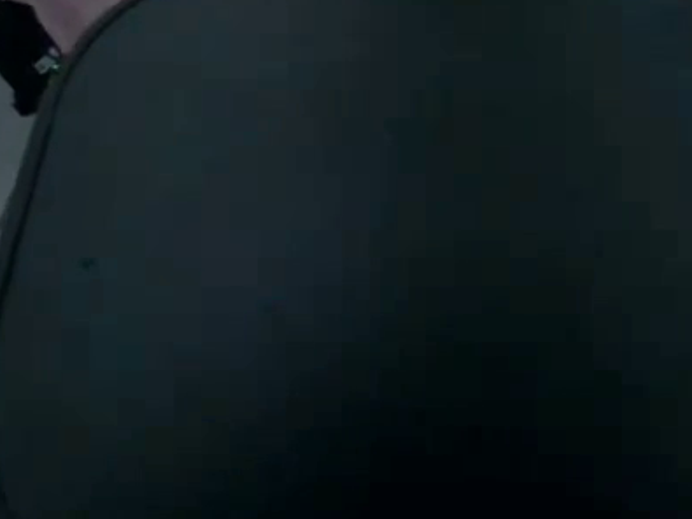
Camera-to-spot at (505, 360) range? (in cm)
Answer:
Roughly 6.2 cm.
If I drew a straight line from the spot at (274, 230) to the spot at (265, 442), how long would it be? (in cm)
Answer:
About 2.4 cm.
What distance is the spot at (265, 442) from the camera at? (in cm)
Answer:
Looks like 5.7 cm.
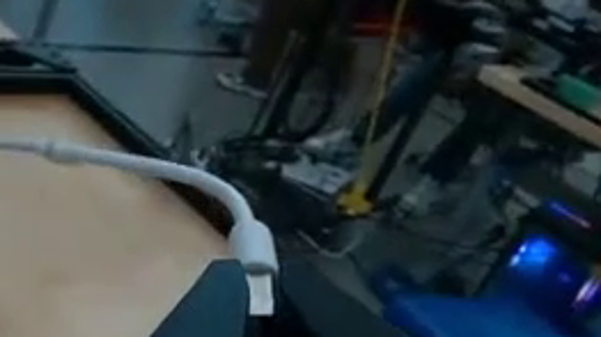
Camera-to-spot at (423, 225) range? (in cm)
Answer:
Roughly 317.5 cm.
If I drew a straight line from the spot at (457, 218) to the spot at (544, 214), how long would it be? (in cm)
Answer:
About 51.3 cm.
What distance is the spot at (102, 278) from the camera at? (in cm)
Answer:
Looks like 50.6 cm.
